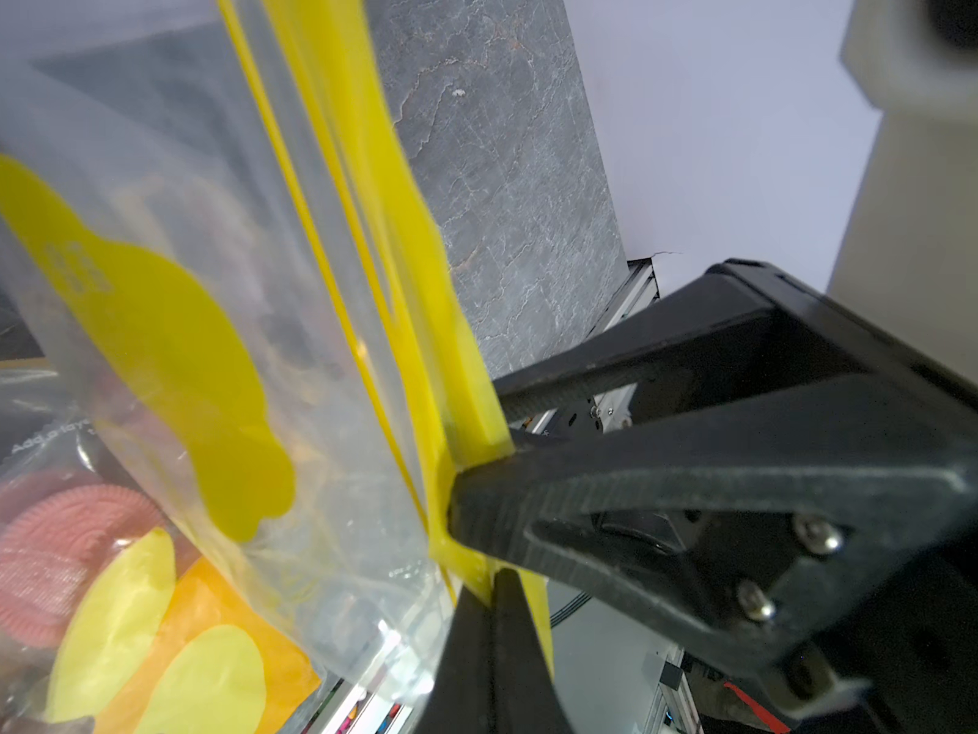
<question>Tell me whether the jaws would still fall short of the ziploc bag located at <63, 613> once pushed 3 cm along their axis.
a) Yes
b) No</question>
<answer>b</answer>
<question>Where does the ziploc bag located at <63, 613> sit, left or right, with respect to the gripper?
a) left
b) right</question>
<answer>a</answer>
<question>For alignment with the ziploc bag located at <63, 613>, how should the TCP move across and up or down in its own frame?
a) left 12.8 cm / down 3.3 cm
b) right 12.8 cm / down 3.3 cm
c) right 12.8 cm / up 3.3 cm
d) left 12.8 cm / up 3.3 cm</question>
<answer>a</answer>
